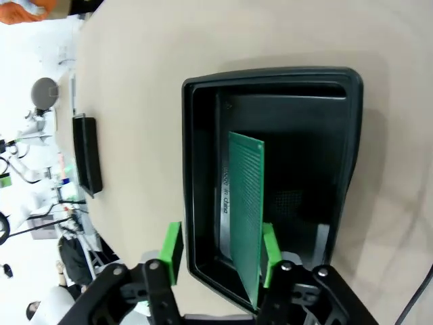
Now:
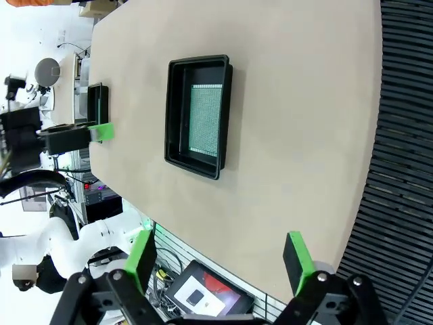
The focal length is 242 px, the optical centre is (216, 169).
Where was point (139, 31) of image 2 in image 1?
[128, 30]
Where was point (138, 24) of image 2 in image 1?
[126, 20]
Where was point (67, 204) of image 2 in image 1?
[76, 237]
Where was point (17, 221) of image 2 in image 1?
[27, 249]
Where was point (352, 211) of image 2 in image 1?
out of view
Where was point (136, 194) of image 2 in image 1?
hidden
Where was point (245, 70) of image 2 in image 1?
[386, 107]
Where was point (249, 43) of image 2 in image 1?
[389, 39]
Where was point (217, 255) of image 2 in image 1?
out of view
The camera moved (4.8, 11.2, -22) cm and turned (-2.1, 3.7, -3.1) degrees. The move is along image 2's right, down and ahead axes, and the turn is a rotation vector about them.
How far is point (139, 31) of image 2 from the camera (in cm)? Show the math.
Same point in image 1: (128, 30)
Lens distortion: too large to triangulate
Depth: about 51.3 cm
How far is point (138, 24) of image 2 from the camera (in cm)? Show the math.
Same point in image 1: (126, 20)
Lens distortion: too large to triangulate
Depth: about 51.4 cm
